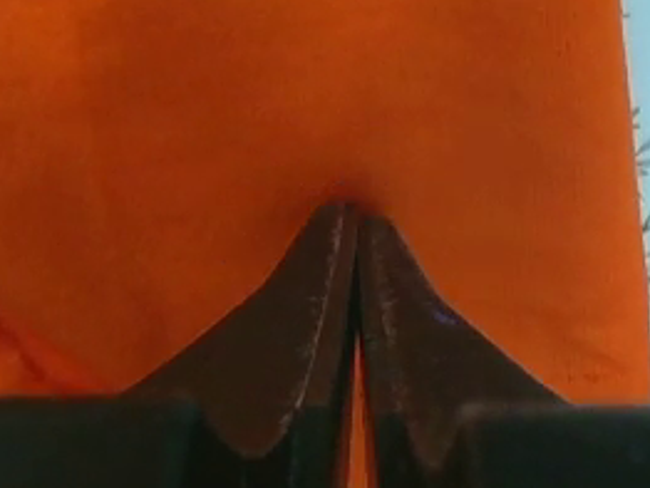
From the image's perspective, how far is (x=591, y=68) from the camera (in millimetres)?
131

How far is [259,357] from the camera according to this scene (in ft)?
0.295

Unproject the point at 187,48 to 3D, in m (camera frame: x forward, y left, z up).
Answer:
(0.131, 0.019, 0.027)

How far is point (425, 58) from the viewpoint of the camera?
13.1cm

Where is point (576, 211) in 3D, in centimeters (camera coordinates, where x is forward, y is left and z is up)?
(14.7, -3.8, 0.5)

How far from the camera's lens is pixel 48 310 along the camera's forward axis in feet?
0.506

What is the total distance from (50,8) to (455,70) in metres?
0.055

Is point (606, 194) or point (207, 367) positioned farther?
point (606, 194)

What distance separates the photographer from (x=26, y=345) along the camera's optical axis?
16.0 cm

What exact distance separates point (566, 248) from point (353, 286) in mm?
51

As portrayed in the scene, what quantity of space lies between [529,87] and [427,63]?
0.015 metres

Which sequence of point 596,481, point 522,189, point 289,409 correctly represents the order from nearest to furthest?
point 596,481, point 289,409, point 522,189

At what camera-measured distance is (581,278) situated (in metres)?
0.155

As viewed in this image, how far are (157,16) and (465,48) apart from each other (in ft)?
0.137

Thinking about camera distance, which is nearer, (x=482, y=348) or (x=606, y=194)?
(x=482, y=348)

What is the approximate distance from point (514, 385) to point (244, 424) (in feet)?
0.081

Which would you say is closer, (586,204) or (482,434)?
(482,434)

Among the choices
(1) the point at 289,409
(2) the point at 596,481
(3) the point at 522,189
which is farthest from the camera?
(3) the point at 522,189

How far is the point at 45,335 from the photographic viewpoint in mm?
157

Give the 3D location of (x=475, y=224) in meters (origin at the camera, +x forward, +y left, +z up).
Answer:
(0.148, -0.023, 0.003)

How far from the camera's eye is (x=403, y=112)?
137mm

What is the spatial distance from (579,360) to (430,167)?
0.047 metres

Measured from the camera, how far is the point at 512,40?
129 millimetres
